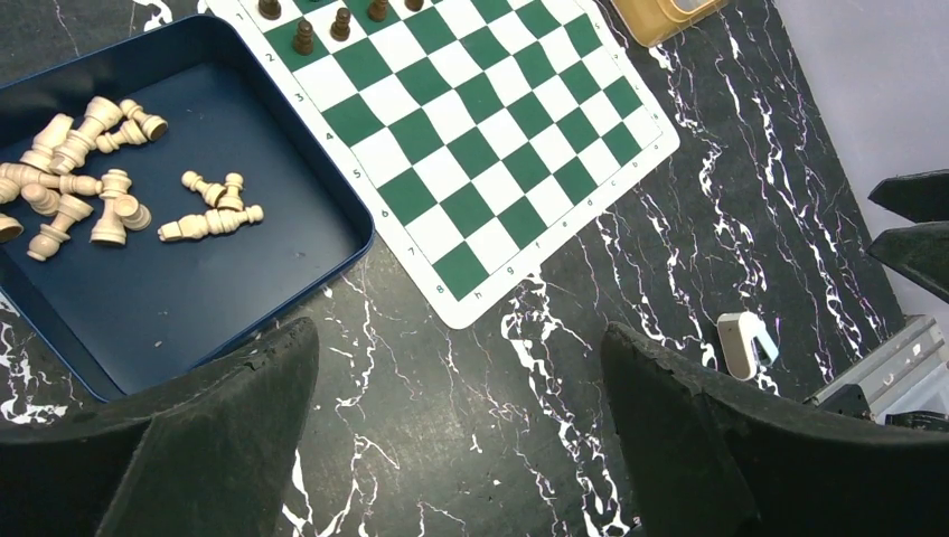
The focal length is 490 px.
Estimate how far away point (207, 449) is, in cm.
8.4
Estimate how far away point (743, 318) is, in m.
0.472
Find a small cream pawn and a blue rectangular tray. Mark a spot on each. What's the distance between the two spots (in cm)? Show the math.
Small cream pawn: pixel (212, 190), depth ~ 32.3 cm
Blue rectangular tray: pixel (143, 308), depth ~ 30.9 cm
Difference across the image ~ 8.6 cm
Depth difference = 32.3 - 30.9 = 1.4 cm
Distance = sqrt(difference across the image**2 + depth difference**2) = sqrt(8.6**2 + 1.4**2) = 8.7 cm
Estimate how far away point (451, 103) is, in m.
0.418
